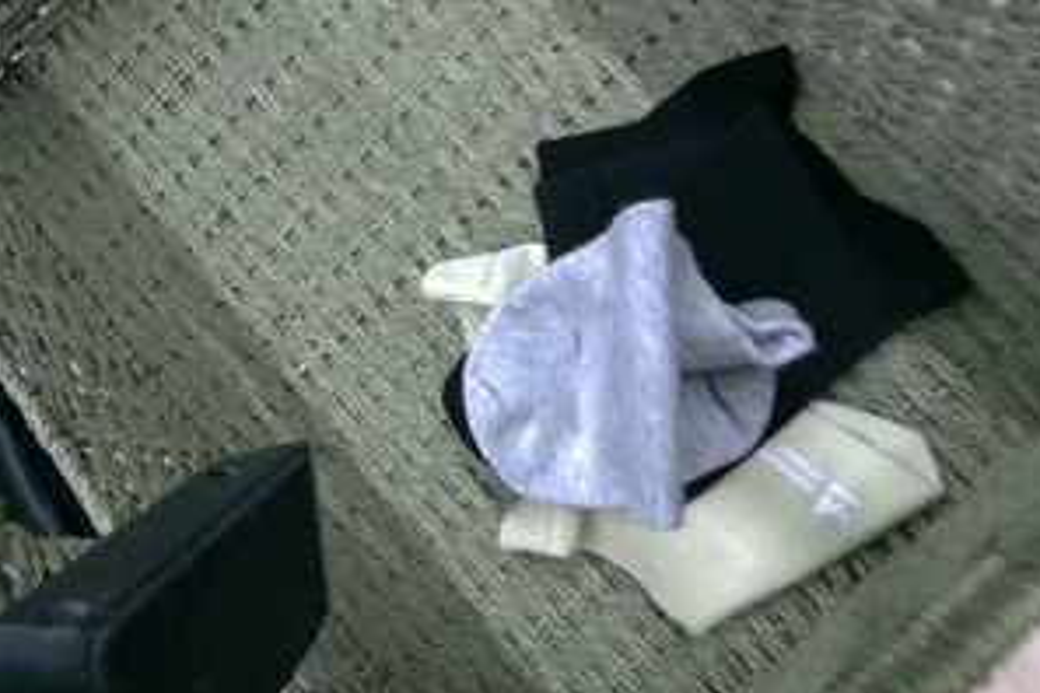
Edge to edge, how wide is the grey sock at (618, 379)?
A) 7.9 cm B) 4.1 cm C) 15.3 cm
A
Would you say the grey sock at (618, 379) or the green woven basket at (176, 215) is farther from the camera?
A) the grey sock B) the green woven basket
B
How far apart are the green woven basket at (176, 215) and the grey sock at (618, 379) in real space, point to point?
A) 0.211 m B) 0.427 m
A
